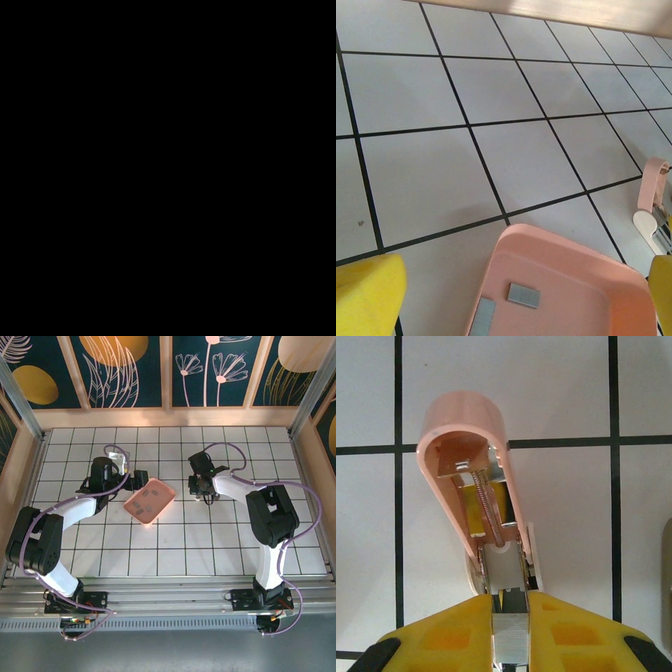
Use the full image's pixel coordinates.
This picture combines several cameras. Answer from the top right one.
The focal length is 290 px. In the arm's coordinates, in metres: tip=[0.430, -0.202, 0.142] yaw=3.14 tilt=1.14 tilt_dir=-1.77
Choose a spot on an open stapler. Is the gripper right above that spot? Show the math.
Open stapler: at (652, 189)
Spot straight below the gripper: (449, 322)
Error right in the picture ~ 0.174 m
Error up in the picture ~ 0.121 m
Picture right, in the arm's axes = (cos(yaw), sin(yaw)) = (cos(3.14), sin(3.14)) = (-1.000, 0.002)
Picture up, in the arm's axes = (-sin(yaw), cos(yaw)) = (-0.002, -1.000)
Move = error right * picture right + error up * picture up = 0.174 * (-1.000, 0.002) + 0.121 * (-0.002, -1.000) = (-0.174, -0.121) m
New position = tip + move = (0.430, -0.202) + (-0.174, -0.121) = (0.256, -0.323) m
Length of the move = sqrt((-0.174)**2 + (-0.121)**2) = 0.212 m
Lined up (within 0.02 m)? 0.212 >= 0.02, so no
